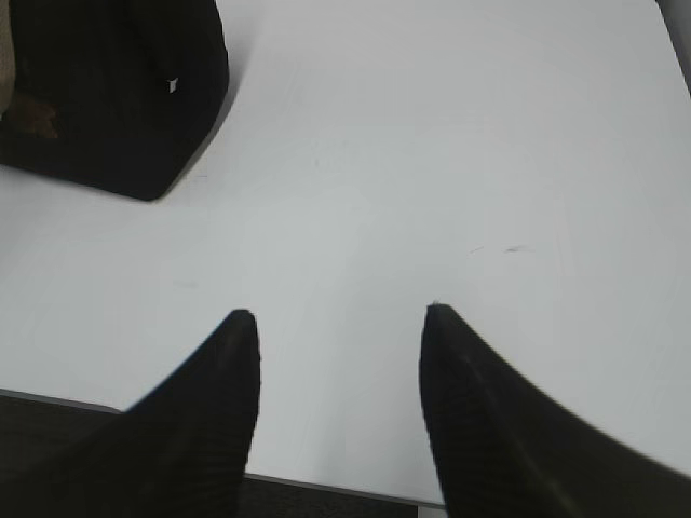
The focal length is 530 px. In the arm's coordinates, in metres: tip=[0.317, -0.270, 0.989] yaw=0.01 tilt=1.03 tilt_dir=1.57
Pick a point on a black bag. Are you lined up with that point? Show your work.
Black bag: at (120, 97)
Going straight down, the gripper lands at: (328, 511)
Error right in the picture ≈ -0.154 m
Error up in the picture ≈ 0.261 m
Picture right, in the arm's axes = (cos(yaw), sin(yaw)) = (cos(0.01), sin(0.01)) = (1.000, 0.010)
Picture up, in the arm's axes = (-sin(yaw), cos(yaw)) = (-0.010, 1.000)
Move = error right × picture right + error up × picture up = -0.154 × (1.000, 0.010) + 0.261 × (-0.010, 1.000) = (-0.157, 0.259) m
New position = tip + move = (0.317, -0.270) + (-0.157, 0.259) = (0.160, -0.011) m
Length of the move = √((-0.157)² + 0.259²) = 0.303 m
Lined up (within 0.02 m)? 0.303 ≥ 0.02, so no
